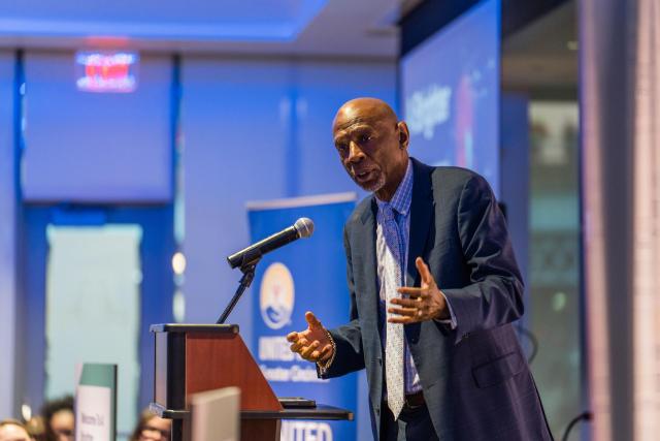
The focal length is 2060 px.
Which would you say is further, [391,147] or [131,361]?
[131,361]

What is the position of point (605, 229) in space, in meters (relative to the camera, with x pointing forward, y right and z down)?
(6.78, 0.91, 0.03)

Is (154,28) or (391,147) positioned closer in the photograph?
(391,147)

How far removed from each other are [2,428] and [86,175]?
6.84 meters

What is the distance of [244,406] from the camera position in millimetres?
5115

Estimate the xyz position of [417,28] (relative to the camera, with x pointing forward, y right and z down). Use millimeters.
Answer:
(13622, 576, -1268)

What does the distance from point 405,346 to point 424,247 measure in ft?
0.83

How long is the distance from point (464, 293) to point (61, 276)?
11.7 m

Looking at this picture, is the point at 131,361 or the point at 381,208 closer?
the point at 381,208

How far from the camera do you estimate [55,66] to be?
53.4ft

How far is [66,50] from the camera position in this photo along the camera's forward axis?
16233 mm

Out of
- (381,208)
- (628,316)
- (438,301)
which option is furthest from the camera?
(628,316)

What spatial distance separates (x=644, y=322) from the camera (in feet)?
21.0

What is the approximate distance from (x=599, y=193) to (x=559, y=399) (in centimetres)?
998

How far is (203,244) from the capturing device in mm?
16052

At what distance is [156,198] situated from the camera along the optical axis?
16263 mm

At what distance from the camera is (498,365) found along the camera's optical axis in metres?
5.02

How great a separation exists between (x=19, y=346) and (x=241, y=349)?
433 inches

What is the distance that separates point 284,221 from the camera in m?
11.4

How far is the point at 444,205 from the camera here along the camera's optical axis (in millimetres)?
5115

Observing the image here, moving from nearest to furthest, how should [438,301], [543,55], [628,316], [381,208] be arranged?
[438,301] < [381,208] < [628,316] < [543,55]

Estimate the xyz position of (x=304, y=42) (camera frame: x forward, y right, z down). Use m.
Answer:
(15.63, -0.19, -1.35)

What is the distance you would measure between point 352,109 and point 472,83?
244 inches
